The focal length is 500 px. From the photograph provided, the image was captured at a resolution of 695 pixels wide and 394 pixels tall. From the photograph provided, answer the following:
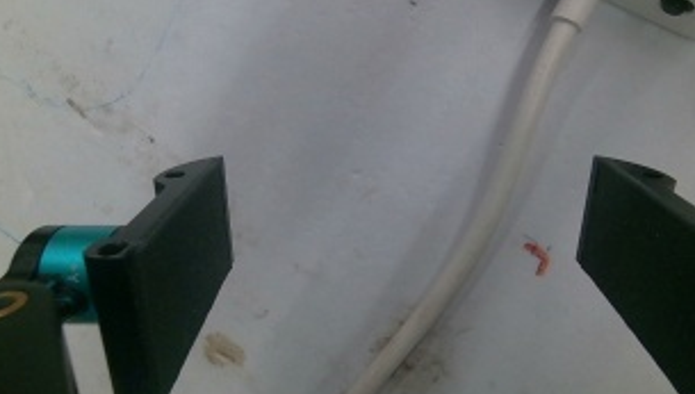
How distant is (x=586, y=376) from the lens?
0.513 ft

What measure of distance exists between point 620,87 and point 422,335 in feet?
0.33

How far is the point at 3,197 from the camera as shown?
19.3 centimetres

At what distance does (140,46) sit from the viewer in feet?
0.59

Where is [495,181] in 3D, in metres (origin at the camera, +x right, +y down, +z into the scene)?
(0.047, -0.005, 0.157)

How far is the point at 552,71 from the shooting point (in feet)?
0.48

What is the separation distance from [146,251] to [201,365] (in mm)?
119

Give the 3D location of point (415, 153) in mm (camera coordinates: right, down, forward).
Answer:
(23, -14, 164)

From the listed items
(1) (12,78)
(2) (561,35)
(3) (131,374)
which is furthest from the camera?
(1) (12,78)

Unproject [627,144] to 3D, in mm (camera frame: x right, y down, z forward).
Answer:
(89, -17, 152)

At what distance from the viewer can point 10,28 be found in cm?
19.1

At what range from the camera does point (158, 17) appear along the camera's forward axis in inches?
7.09

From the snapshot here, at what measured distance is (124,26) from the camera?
183 mm

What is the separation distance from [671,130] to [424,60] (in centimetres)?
8.0

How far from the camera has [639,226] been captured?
3.54 inches

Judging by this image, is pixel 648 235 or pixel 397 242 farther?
pixel 397 242

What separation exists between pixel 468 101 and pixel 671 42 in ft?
0.21

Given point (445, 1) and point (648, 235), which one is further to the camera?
point (445, 1)

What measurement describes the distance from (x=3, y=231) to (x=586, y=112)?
216 mm

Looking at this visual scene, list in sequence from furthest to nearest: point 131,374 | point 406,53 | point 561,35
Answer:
point 406,53
point 561,35
point 131,374

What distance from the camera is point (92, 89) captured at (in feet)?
0.61

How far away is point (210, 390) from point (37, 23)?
15.2 cm

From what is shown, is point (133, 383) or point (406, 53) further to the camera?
point (406, 53)
